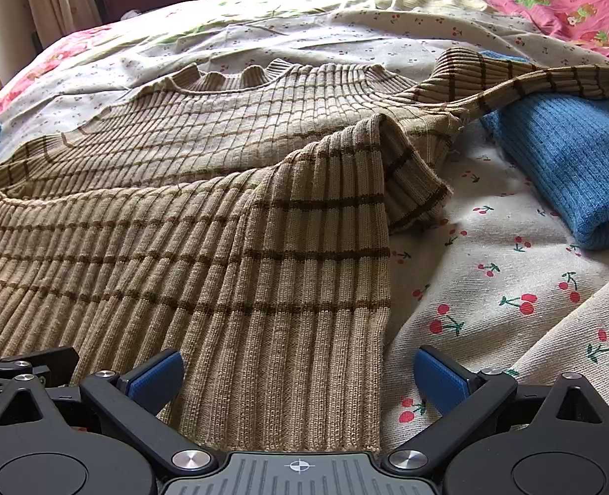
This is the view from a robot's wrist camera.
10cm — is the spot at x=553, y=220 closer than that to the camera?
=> nope
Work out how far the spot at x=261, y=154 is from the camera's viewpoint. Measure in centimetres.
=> It's roughly 27.3cm from the lens.
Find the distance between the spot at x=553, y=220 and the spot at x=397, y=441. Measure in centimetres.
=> It comes to 16.0cm.
